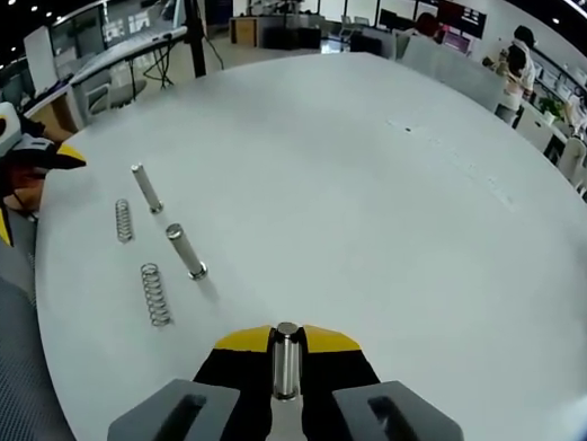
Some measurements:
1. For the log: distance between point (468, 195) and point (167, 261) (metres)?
0.371 metres
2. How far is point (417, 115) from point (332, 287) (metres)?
0.430 metres
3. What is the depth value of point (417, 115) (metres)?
0.421 metres
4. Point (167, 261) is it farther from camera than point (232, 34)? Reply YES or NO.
NO
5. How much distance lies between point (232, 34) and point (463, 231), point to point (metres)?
5.722 metres
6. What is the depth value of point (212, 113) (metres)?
0.365 metres
